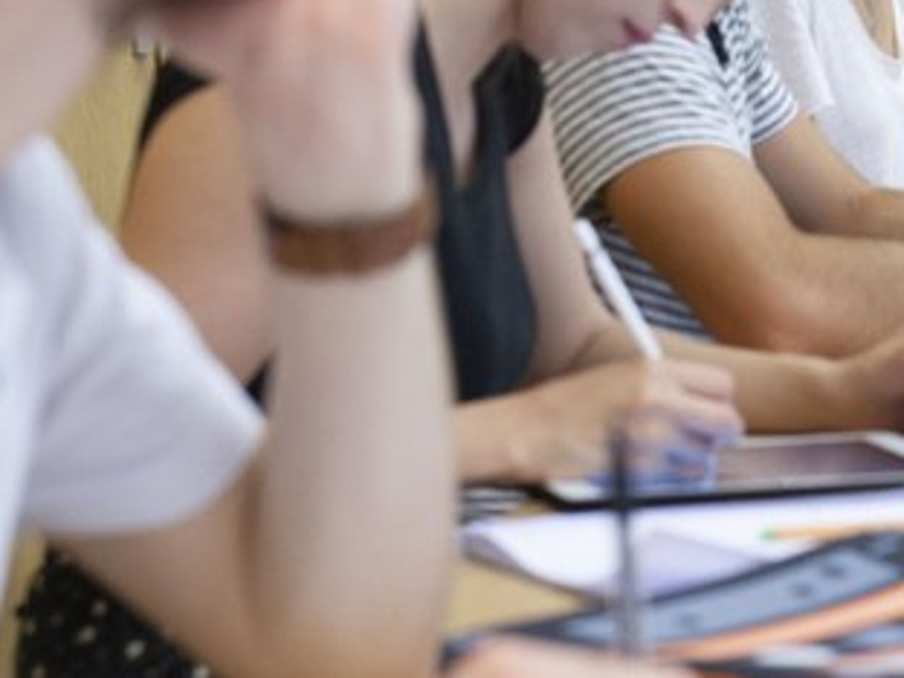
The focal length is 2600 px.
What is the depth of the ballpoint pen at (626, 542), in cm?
103.8
